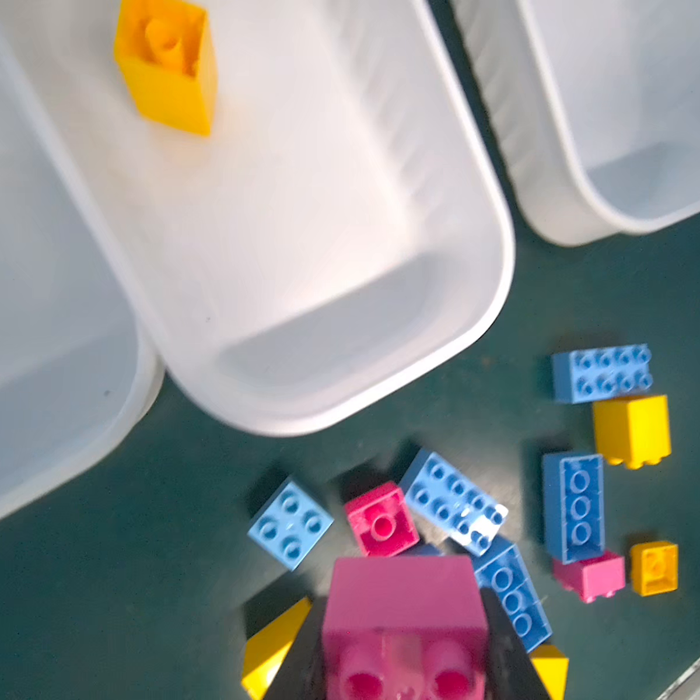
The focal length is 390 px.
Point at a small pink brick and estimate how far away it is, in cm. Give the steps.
Location: (594, 577)
Edge pixels: (560, 583), (624, 572)
Apparent span = sqrt((624 - 560)^2 + (583 - 572)^2) = 65 px
True span: about 4.1 cm
Depth = focal length * true span / apparent span = 390 * 4.1 / 65 = 24.6 cm
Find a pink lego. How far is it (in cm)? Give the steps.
Location: (403, 633)
Edge pixels: (322, 628), (487, 628)
Apparent span = 487 - 322 = 165 px
True span: about 3.2 cm
Depth = focal length * true span / apparent span = 390 * 3.2 / 165 = 7.6 cm
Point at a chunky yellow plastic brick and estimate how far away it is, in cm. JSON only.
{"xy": [268, 647], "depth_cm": 20.4}
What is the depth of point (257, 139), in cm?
21.3
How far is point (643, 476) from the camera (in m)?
0.299
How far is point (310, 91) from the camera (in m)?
0.221
